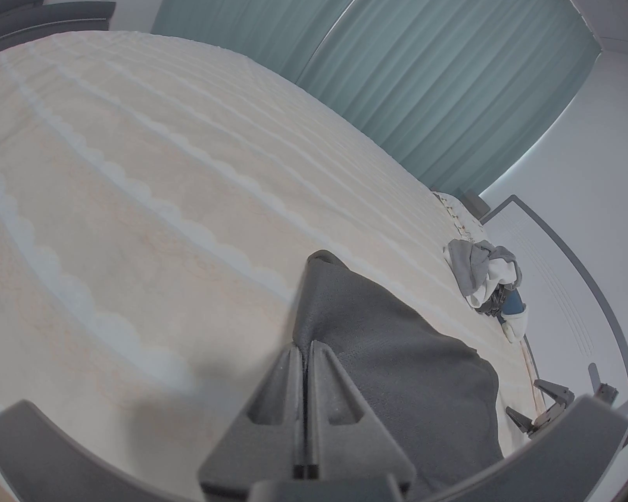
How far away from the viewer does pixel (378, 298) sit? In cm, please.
16.5 cm

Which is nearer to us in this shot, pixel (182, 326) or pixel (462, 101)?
pixel (182, 326)

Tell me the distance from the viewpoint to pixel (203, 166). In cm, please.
15.8 cm

